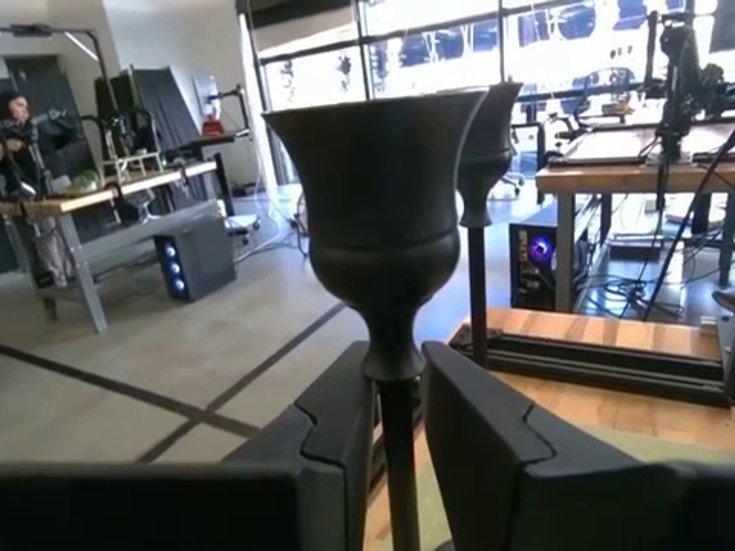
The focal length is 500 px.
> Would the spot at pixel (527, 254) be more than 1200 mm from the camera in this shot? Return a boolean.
true
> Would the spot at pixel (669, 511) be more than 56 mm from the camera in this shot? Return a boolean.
false
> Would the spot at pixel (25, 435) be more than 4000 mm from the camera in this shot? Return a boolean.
false
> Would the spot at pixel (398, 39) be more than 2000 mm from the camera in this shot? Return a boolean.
true
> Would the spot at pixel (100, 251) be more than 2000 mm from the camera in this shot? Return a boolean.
true
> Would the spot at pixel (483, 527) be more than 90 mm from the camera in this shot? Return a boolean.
false
